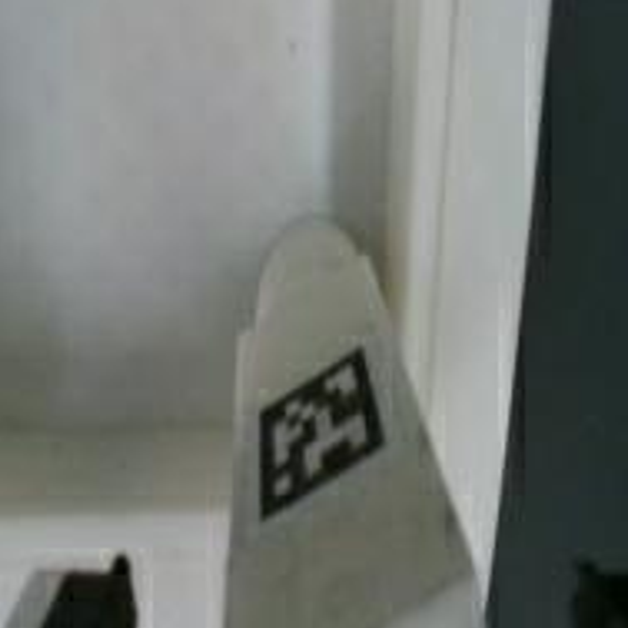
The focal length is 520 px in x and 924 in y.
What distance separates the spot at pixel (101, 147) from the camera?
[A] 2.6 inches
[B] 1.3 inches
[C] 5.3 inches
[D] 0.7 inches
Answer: C
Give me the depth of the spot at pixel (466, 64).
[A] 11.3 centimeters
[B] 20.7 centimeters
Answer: A
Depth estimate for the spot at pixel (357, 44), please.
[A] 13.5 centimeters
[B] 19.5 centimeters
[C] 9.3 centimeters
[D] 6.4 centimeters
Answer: A
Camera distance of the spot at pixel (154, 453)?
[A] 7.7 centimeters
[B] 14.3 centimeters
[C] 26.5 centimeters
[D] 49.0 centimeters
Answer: B
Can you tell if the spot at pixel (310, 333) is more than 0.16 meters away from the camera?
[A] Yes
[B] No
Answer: B
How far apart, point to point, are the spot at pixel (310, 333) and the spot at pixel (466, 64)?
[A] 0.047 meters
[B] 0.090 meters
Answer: A
